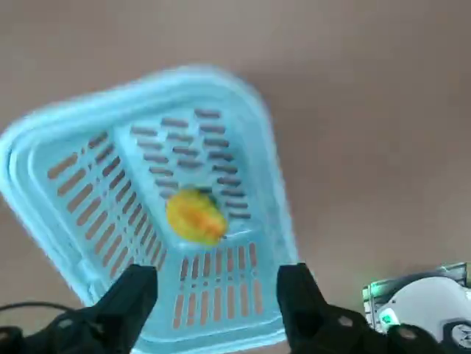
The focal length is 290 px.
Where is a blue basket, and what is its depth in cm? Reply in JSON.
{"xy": [93, 164], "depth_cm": 33.4}
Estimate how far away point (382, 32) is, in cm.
35.3
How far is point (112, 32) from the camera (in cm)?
34.4
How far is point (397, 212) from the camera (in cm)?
47.8
